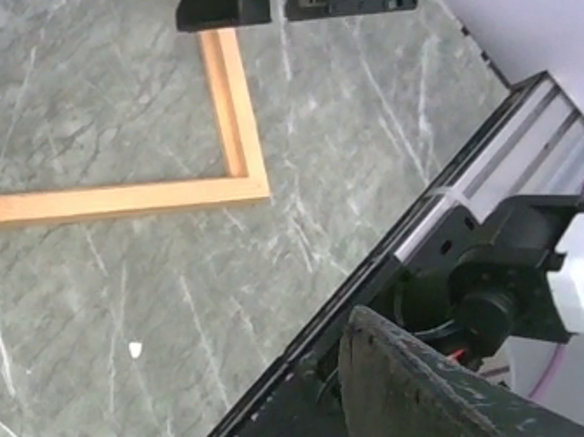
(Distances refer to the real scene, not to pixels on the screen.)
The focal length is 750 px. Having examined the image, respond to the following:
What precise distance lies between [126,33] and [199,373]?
241 mm

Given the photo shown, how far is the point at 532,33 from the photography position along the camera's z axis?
72.9 cm

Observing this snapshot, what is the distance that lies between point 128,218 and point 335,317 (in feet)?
0.549

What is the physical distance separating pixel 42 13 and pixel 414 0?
9.49 inches

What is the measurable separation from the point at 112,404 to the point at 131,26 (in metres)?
0.262

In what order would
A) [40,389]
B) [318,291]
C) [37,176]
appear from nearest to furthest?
[40,389]
[37,176]
[318,291]

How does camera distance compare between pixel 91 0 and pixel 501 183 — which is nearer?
pixel 91 0

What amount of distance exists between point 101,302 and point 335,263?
18.3 centimetres

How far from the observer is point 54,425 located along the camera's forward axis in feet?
1.398

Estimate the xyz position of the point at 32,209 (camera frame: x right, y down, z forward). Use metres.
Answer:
(-0.161, -0.005, 0.447)

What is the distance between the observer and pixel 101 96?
0.499 m

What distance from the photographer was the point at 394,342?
0.400ft

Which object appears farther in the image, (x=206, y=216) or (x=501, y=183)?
(x=501, y=183)

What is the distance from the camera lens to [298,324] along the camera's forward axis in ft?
1.751

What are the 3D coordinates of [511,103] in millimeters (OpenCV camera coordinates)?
(195, -104, 722)

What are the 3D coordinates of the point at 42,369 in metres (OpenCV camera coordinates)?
(-0.149, 0.091, 0.431)

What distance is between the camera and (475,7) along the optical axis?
2.431 feet

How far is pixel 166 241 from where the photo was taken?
496mm

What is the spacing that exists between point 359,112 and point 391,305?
157mm

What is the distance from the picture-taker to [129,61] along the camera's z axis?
517 mm

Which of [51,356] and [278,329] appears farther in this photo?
[278,329]

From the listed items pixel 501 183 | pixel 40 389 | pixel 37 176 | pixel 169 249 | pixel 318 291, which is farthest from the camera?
pixel 501 183

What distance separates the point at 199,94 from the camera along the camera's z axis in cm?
54.1
